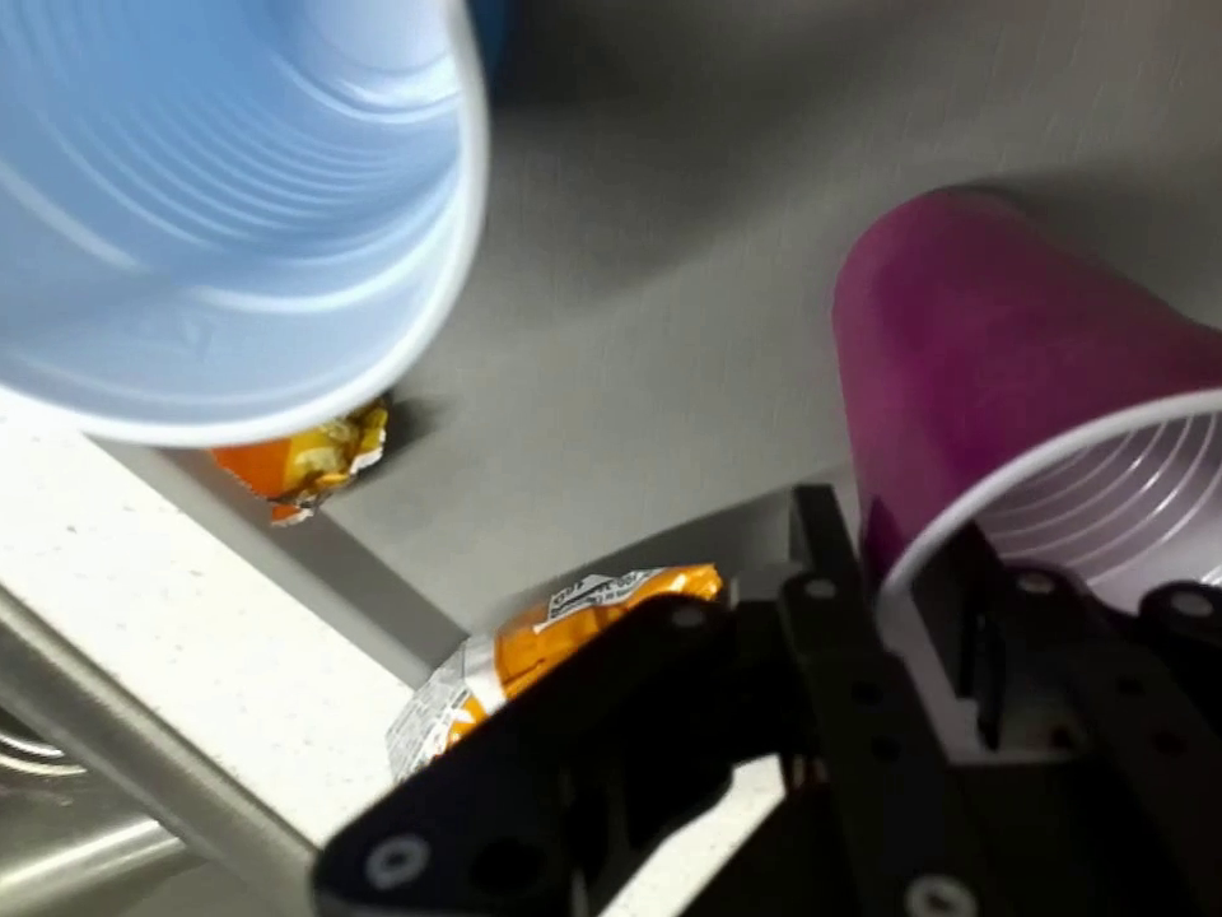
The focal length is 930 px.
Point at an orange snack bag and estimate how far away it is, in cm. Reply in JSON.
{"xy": [499, 664], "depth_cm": 24.6}
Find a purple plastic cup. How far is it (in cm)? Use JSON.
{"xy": [1064, 418], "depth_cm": 12.1}
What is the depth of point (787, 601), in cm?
12.7
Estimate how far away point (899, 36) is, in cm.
20.3
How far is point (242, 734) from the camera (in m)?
0.325
